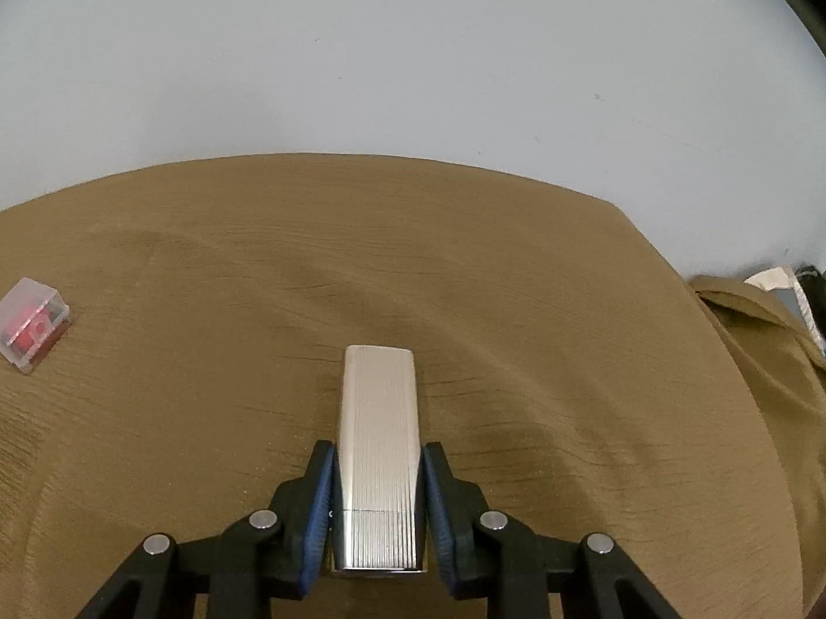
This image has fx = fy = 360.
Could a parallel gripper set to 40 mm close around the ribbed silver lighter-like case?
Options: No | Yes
Yes
